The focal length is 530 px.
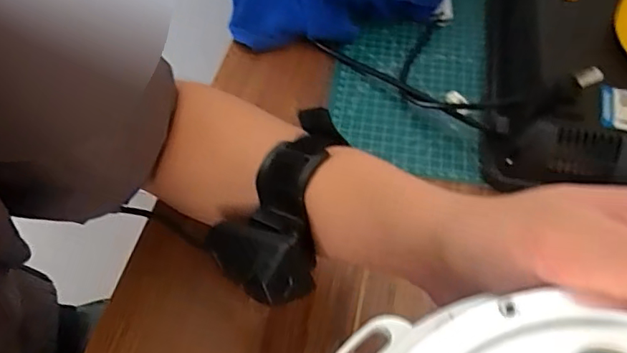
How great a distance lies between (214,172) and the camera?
1.091 ft

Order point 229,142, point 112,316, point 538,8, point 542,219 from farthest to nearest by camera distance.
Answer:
point 538,8, point 112,316, point 229,142, point 542,219

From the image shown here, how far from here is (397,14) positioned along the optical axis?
53.8cm

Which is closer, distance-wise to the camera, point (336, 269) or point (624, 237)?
point (624, 237)

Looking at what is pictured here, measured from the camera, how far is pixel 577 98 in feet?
1.308

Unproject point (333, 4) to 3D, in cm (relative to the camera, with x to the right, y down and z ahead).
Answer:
(1.9, -17.0, 52.0)

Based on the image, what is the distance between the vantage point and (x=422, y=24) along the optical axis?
0.547 meters

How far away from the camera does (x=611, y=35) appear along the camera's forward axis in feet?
1.490

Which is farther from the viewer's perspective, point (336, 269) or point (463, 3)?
point (463, 3)

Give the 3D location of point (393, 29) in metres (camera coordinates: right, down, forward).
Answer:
(0.081, -0.152, 0.541)

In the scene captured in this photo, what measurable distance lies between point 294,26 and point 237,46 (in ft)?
0.208

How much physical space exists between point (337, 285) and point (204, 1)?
24.93 inches

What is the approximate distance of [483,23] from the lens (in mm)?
551

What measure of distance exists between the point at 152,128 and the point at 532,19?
388mm

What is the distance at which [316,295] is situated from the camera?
37.2 centimetres

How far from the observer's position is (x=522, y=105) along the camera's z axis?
1.374 ft

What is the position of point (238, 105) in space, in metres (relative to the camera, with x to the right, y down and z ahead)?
(-0.051, -0.049, 0.359)

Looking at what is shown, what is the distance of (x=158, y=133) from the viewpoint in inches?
14.47

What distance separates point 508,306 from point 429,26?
429 mm

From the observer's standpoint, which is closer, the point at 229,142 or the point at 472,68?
the point at 229,142

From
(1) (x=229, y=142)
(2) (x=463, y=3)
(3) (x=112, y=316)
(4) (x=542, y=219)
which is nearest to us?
(4) (x=542, y=219)

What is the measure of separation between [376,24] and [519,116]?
0.605ft

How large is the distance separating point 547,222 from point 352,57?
37.0cm
